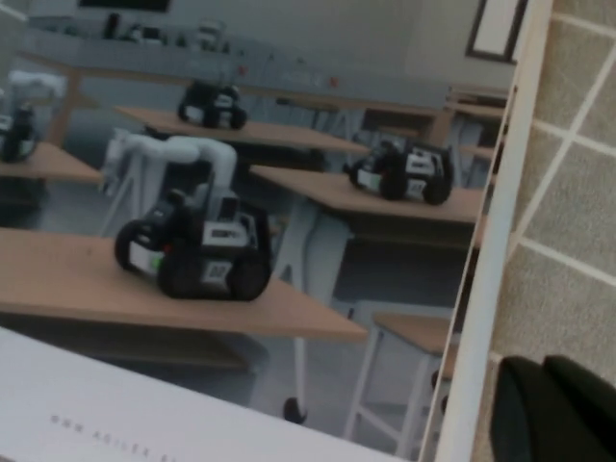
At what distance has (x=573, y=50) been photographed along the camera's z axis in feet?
0.690

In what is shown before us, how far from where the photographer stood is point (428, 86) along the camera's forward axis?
0.712 feet

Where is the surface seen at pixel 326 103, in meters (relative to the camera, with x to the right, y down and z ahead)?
(0.008, -0.054, 0.225)

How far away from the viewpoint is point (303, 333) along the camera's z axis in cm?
21.5

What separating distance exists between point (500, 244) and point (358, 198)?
2.07 inches

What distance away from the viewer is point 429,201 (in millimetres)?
210

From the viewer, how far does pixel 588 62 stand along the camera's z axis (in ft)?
0.681

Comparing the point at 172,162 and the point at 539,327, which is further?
the point at 172,162

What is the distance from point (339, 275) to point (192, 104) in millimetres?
93

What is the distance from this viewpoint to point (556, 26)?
0.213m

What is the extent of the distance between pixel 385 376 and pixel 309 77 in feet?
0.384

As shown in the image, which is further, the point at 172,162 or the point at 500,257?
the point at 172,162

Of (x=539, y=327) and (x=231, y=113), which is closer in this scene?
(x=539, y=327)

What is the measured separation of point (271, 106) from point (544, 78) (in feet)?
0.331

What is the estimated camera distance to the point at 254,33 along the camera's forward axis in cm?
23.6

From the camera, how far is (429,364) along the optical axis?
0.201m

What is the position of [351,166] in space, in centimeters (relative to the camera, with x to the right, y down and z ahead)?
(1.7, -2.9, 21.9)
